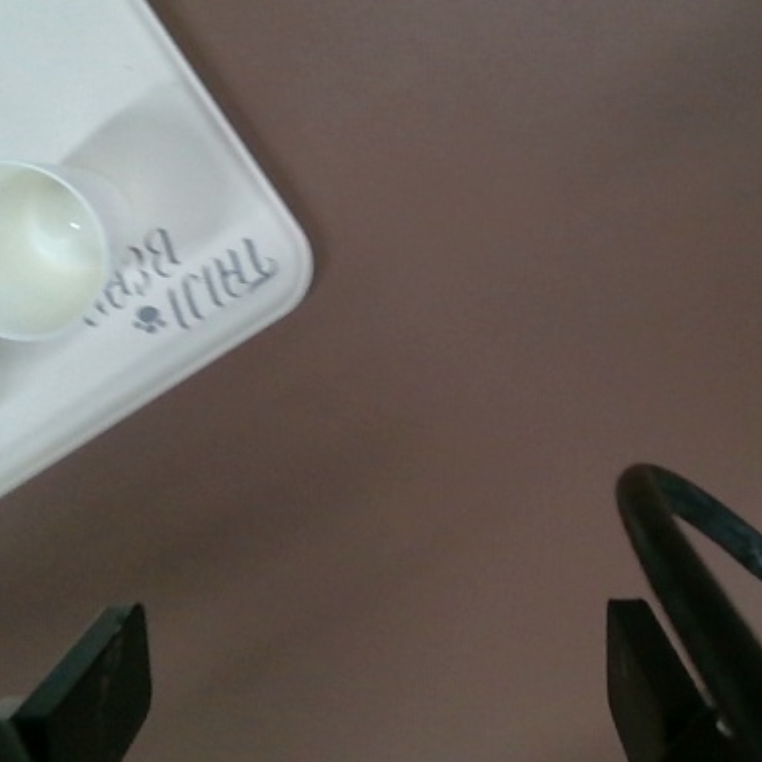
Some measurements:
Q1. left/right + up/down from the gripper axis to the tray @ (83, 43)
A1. Left by 6.1 inches, up by 6.8 inches.

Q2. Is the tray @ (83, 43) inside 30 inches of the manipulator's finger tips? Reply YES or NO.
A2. YES.

